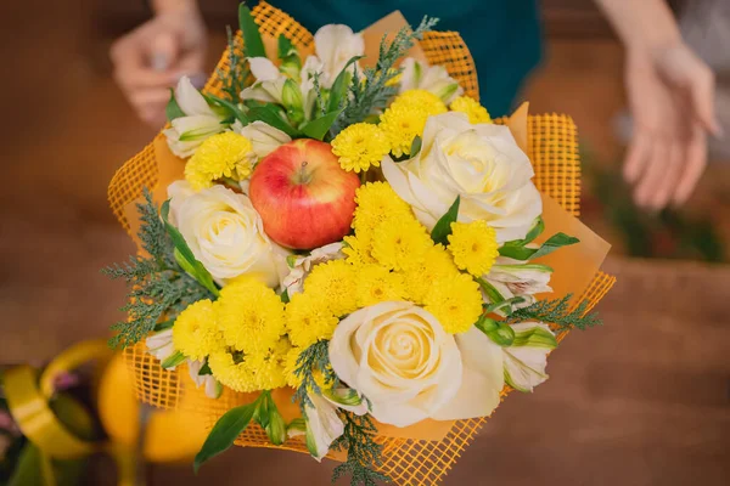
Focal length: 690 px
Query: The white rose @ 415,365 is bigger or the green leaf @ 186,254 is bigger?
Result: the white rose
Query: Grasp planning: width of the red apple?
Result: 0.071 meters
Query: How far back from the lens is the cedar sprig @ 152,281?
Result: 0.485 meters
